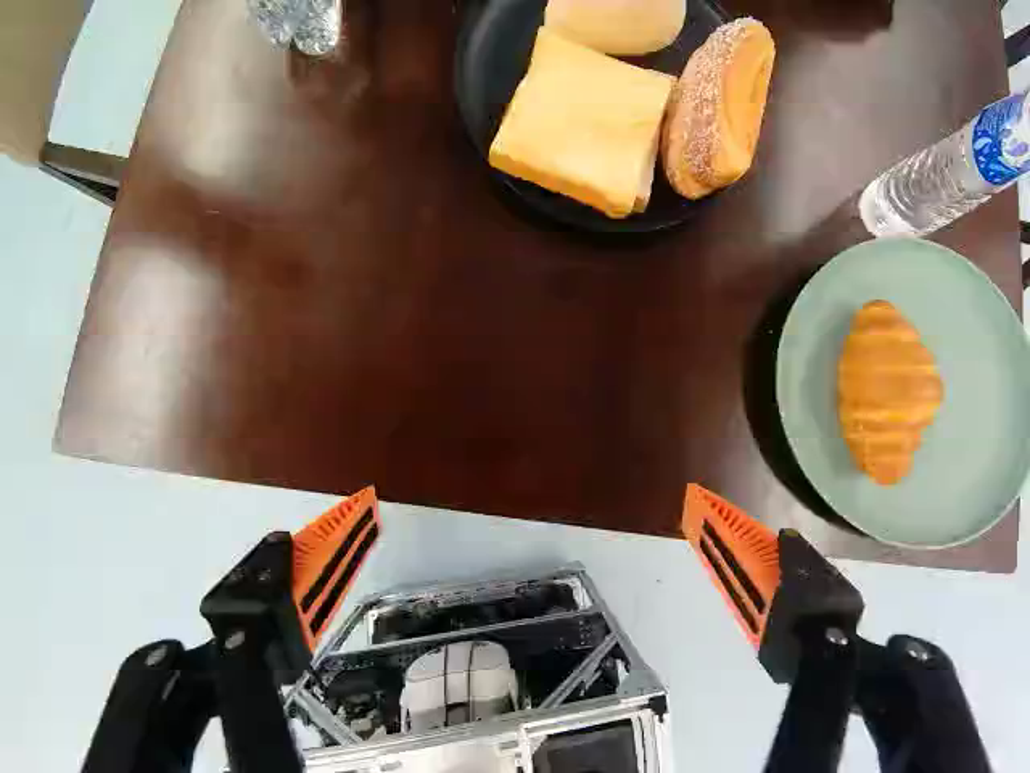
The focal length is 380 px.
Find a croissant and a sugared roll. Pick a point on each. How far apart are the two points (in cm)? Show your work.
Croissant: at (887, 393), depth ≈ 28.2 cm
Sugared roll: at (718, 105), depth ≈ 26.5 cm
Offset across the image ≈ 24.3 cm
Depth offset = 28.2 − 26.5 = 1.7 cm
Straight-line distance = √(offset across the image² + depth offset²) = √(24.3² + 1.7²) = 24.4 cm
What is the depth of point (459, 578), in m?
0.99
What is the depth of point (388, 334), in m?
0.29
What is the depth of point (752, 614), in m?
0.12
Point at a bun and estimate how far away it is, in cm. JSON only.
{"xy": [617, 21], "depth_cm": 28.8}
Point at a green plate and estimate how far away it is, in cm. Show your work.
Position in the image: (813, 379)
Opposite edges: (889, 239), (889, 545)
Size in pixels = 545 − 239 = 306 px
True size ≈ 25.1 cm
Distance from the camera = focal length × true size ÷ size in pixels = 380 × 25.1 ÷ 306 = 31.2 cm
